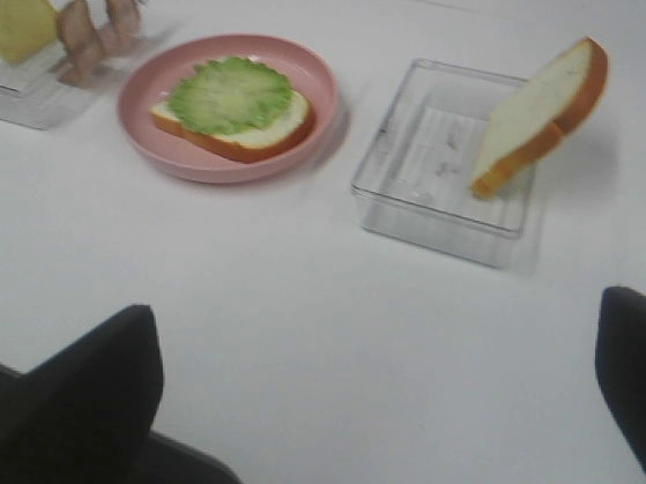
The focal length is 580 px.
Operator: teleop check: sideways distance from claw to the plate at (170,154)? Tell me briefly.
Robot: Approximately 0.171 metres left.
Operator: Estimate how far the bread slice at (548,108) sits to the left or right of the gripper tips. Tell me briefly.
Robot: Around 0.144 metres right.
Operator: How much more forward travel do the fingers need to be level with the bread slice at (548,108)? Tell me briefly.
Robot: 0.332 metres ahead.
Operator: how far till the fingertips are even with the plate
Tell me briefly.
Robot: Close to 0.400 metres.
